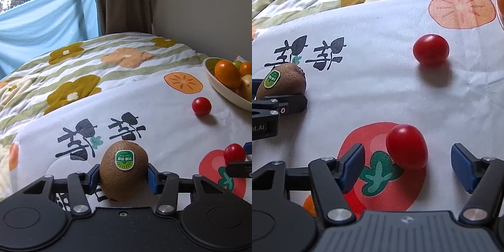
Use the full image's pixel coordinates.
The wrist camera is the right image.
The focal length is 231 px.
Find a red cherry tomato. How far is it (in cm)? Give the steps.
Pixel: (406, 146)
Opposite edges: (407, 124), (407, 169)
Size in the image = 169 - 124 = 45 px
Real size ~ 3.3 cm
Depth = focal length * real size / size in the image = 231 * 3.3 / 45 = 16.9 cm
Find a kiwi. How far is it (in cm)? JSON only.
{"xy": [284, 83], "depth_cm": 20.7}
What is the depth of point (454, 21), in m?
0.253
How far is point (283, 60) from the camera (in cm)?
28.0
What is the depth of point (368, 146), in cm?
18.8
